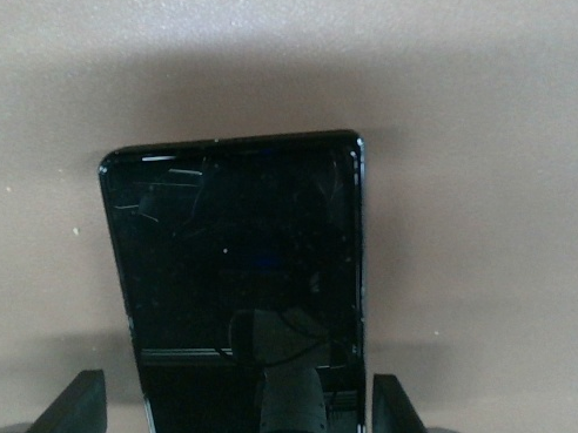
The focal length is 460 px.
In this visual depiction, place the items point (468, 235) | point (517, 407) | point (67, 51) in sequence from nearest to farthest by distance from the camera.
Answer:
point (67, 51), point (468, 235), point (517, 407)

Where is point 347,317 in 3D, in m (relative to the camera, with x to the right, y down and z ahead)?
(0.016, 0.029, 0.130)

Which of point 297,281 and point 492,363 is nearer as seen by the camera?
point 297,281

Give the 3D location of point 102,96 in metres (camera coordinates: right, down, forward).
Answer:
(-0.051, -0.033, 0.122)

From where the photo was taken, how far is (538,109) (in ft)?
0.419

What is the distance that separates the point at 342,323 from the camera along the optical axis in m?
0.130

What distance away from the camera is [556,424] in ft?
0.541

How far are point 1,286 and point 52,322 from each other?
19mm

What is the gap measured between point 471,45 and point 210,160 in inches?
2.96

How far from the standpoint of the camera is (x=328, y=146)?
0.116m

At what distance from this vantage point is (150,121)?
125mm

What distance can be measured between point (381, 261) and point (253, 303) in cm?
4.2

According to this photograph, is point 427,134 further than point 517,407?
No

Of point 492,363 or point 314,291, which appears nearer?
point 314,291

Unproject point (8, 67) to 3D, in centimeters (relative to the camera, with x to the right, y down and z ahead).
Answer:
(-7.5, -4.0, 11.9)

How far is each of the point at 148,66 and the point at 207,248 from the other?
0.051 m

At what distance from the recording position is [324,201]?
0.120 m

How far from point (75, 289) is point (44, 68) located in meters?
0.067

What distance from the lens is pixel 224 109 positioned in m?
0.124

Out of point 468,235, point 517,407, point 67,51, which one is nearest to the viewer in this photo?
point 67,51

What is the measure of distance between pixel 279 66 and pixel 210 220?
0.147ft

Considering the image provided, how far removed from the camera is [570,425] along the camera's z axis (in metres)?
0.165

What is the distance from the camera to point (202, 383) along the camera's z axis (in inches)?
5.38
